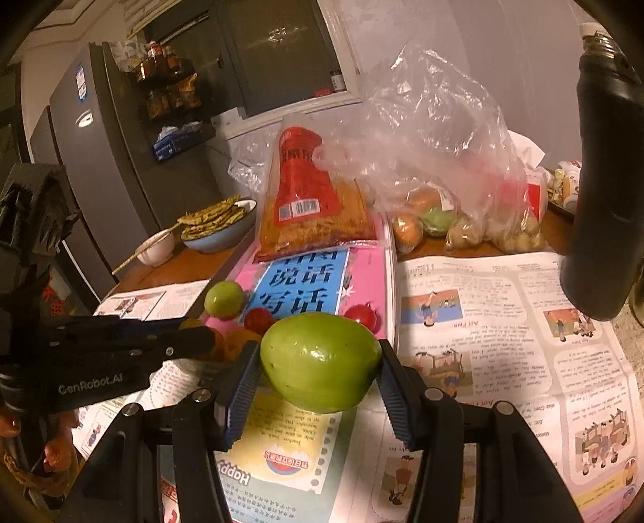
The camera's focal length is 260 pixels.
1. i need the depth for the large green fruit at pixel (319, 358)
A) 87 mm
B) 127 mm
A
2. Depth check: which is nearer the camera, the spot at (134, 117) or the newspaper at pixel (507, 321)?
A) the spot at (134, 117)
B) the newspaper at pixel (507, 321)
B
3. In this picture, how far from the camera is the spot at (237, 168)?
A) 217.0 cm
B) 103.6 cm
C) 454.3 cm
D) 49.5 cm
D
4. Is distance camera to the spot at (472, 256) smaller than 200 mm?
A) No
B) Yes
A
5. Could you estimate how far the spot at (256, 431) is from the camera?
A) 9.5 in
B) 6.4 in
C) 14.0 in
B
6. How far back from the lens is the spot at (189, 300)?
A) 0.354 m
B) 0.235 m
A
